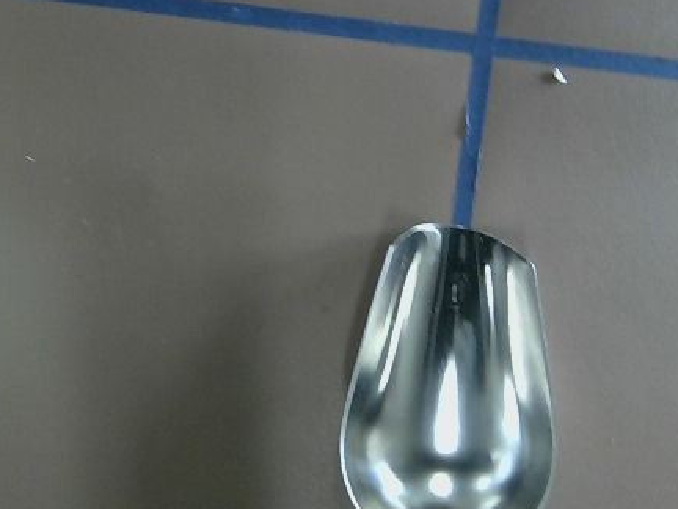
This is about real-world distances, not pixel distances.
The point at (24, 481) lies at a distance from the point at (93, 197) of about 5.8 in.
Relative to the camera, the point at (3, 90) sits at a depth of 13.9 in.
In the real scene, the point at (3, 90) and the point at (448, 222) are separated by 9.0 in, point to point.
The z-distance from the camera to the point at (93, 197) is 14.2 in.
